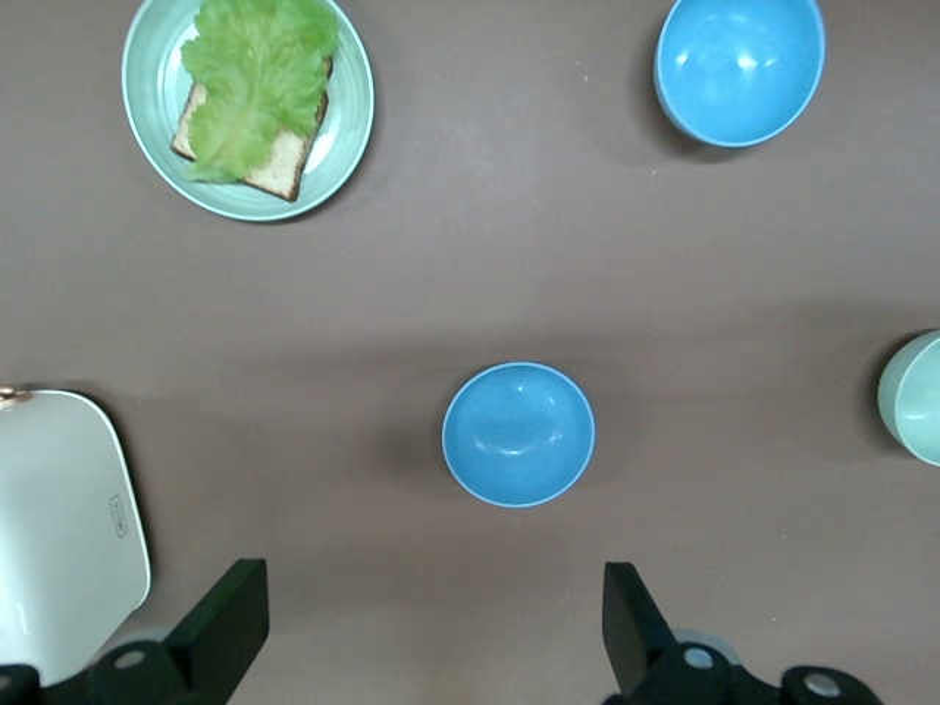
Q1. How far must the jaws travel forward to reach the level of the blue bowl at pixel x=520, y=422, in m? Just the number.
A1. 0.373

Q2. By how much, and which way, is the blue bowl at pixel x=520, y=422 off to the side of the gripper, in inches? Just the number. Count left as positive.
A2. -2.1

